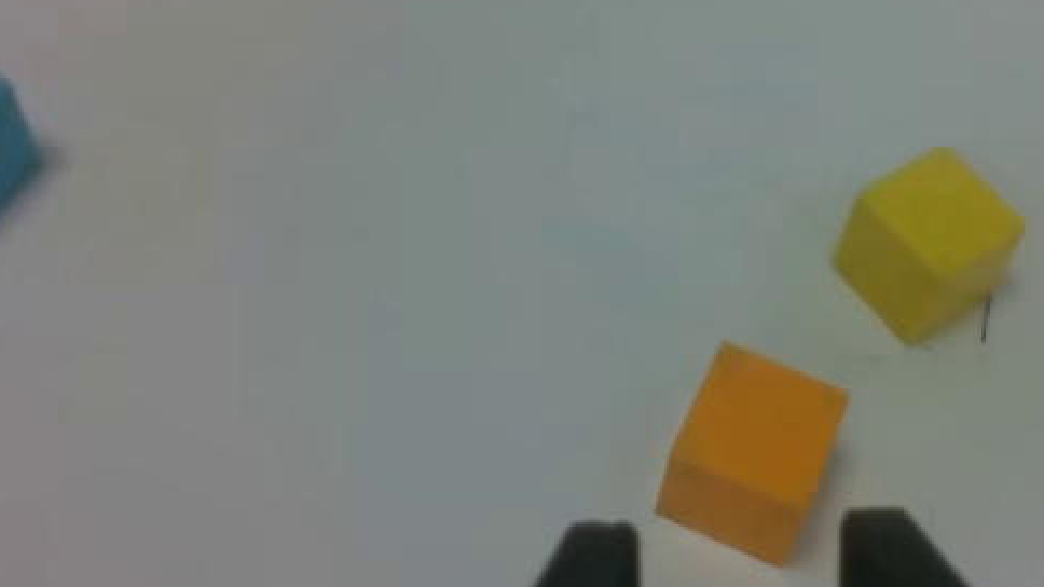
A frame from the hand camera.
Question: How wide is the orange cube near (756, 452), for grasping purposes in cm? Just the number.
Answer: 4.0

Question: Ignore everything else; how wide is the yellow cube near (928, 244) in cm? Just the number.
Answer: 5.5

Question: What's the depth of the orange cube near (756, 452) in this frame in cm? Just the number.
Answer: 35.9

